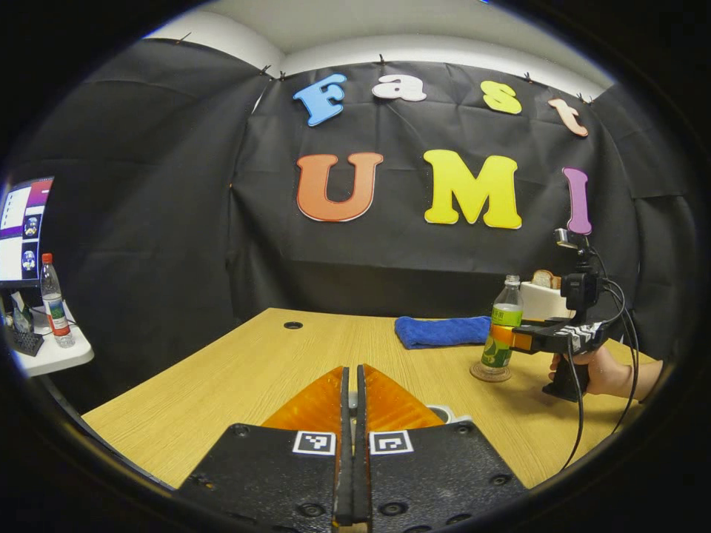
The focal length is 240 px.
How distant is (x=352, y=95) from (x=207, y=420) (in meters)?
1.24

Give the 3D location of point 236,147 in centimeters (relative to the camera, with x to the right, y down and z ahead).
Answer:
(-49.7, -57.2, 78.8)

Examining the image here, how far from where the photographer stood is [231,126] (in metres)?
0.74

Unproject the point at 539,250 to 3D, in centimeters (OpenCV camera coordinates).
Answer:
(62.0, -6.4, 62.0)

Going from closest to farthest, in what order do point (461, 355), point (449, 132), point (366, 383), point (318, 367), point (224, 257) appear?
point (366, 383), point (318, 367), point (461, 355), point (449, 132), point (224, 257)

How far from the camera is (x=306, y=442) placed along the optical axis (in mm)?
60

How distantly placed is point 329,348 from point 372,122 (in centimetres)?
90.3

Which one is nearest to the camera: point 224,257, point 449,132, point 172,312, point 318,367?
point 318,367

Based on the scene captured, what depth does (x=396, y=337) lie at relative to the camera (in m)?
0.59

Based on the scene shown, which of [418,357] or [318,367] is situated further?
[418,357]

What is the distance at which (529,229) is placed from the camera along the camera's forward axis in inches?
24.60

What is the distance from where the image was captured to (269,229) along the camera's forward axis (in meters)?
0.81

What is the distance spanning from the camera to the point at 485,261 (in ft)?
2.22

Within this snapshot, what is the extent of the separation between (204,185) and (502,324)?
993mm

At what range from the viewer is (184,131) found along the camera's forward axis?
0.56 meters

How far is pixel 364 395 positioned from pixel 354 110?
1058mm

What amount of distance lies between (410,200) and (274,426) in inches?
30.12

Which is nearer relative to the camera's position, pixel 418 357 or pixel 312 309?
pixel 418 357

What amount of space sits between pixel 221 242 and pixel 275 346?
1.779 feet

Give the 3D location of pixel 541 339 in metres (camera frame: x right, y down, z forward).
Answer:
(0.267, 0.116, 0.245)

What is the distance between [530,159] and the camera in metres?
0.60

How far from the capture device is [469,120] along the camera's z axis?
26.13 inches
